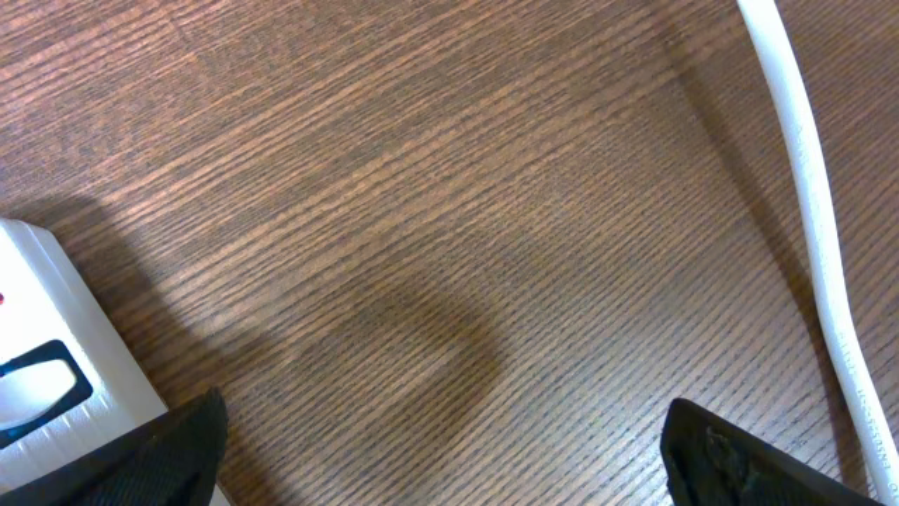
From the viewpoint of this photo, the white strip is 143 millimeters away.
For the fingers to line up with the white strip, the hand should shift 129 millimeters right.
